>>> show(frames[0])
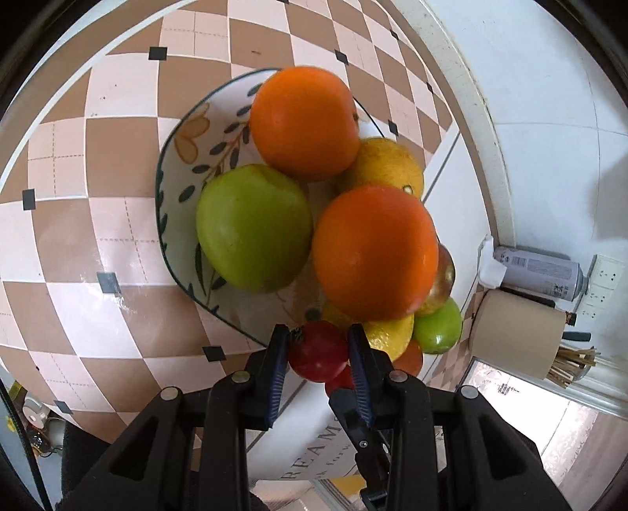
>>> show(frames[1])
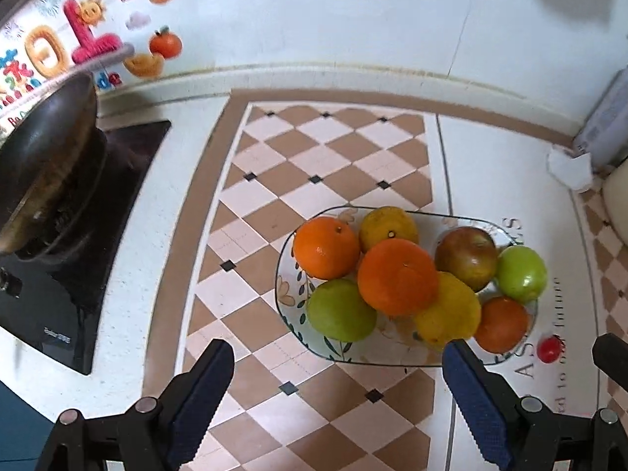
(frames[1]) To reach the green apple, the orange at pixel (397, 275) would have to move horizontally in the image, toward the right.
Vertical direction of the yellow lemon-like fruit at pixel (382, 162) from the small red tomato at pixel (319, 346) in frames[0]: up
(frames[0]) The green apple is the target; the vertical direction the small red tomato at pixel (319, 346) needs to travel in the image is up.
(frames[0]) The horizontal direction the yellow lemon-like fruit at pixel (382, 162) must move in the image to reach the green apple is left.
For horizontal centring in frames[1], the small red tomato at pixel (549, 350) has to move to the left.
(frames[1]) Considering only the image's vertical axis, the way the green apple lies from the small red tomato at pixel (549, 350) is up.
